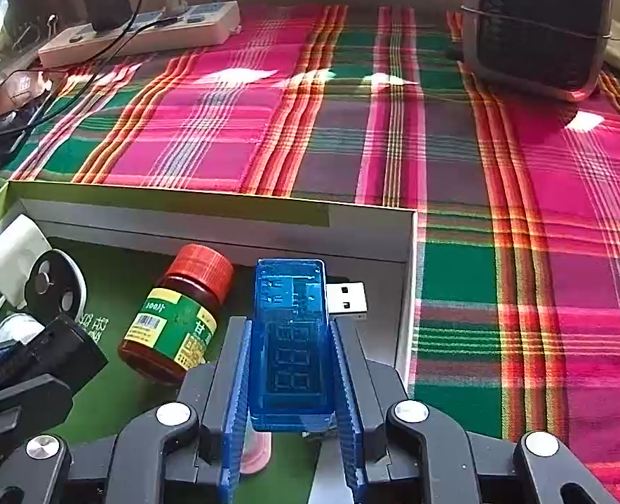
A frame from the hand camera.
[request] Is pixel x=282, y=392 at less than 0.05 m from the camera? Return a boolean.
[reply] False
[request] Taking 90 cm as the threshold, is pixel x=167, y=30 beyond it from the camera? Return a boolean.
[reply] False
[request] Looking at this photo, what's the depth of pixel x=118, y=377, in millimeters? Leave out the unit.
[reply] 173
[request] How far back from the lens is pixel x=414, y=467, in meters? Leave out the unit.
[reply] 0.072
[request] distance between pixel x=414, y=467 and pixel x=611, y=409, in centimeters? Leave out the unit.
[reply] 13.6
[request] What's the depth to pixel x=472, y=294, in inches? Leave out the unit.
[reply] 7.5
